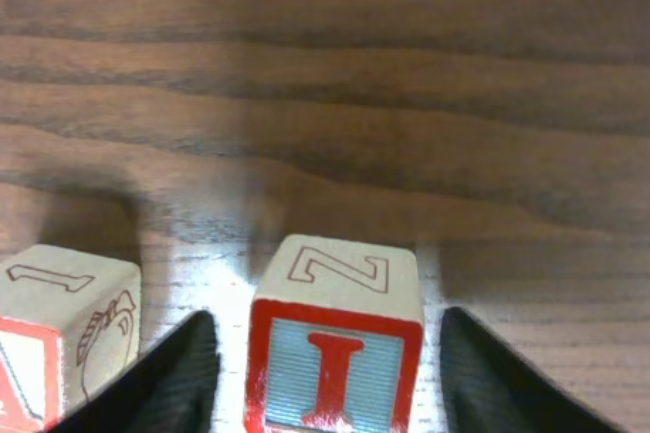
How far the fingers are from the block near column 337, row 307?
2.2 cm, roughly.

